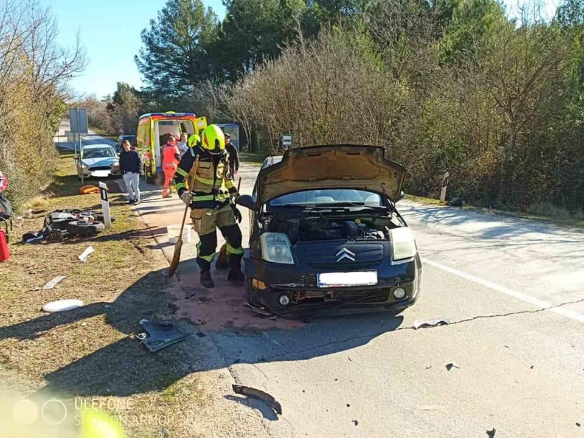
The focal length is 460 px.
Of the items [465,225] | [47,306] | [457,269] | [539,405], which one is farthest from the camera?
[465,225]

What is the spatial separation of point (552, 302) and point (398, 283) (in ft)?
6.18

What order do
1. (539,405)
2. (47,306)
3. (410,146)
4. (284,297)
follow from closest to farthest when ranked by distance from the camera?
(539,405) → (284,297) → (47,306) → (410,146)

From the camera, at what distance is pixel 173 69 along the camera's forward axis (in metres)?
47.2

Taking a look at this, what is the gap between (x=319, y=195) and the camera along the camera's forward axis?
5.56 m

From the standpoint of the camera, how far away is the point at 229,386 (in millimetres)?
3375

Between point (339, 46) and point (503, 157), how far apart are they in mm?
8848

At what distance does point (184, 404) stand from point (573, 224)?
9429 mm

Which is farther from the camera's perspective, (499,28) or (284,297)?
(499,28)

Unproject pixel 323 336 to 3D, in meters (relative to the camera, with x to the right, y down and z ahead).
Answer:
(0.29, 1.06, 4.20)

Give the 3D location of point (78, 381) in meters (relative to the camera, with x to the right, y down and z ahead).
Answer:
(-1.60, 1.22, 3.50)

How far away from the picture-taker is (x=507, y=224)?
31.0 ft

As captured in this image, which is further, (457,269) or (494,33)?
(494,33)

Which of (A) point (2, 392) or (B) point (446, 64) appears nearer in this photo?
(A) point (2, 392)

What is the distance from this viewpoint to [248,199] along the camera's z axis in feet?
17.1

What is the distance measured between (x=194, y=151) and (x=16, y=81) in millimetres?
9597

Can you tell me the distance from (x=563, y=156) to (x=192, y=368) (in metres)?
15.4

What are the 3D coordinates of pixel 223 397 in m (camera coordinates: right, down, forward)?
(-0.48, 1.24, 3.23)

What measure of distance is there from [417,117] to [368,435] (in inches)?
665

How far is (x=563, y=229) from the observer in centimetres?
915

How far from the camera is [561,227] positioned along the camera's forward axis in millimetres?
9289

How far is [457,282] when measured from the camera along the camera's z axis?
18.4 feet

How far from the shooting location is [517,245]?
754cm
